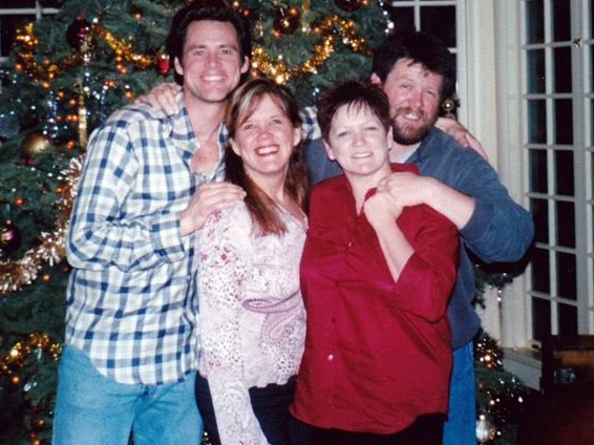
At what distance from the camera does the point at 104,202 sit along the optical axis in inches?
73.3

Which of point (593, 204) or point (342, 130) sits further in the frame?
point (593, 204)

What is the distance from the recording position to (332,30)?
3.21 meters

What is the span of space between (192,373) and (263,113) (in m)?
0.75

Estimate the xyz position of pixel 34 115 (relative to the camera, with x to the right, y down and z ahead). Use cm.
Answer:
(-125, -51, 350)

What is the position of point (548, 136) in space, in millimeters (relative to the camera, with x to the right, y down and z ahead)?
(1489, -507, 4403)

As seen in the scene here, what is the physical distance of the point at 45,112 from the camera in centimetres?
345

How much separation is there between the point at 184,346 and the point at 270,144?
610 millimetres

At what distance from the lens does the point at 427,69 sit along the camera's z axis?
215 centimetres

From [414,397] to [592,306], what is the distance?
2.84 meters

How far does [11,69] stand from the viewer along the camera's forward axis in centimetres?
348

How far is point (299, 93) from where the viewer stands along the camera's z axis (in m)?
3.14

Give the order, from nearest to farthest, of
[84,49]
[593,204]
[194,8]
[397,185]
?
[397,185] < [194,8] < [84,49] < [593,204]

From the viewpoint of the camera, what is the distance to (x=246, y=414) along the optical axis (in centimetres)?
174

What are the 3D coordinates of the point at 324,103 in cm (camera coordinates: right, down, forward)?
(7, -30, 184)

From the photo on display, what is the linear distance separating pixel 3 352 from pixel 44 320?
35 cm

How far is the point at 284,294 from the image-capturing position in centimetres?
181

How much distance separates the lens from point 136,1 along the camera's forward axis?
119 inches

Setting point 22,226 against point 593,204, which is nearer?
point 22,226

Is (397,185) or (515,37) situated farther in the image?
(515,37)

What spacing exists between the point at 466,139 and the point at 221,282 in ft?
3.19

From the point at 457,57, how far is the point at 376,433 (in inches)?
134

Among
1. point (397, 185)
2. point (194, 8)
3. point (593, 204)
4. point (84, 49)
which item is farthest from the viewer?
point (593, 204)
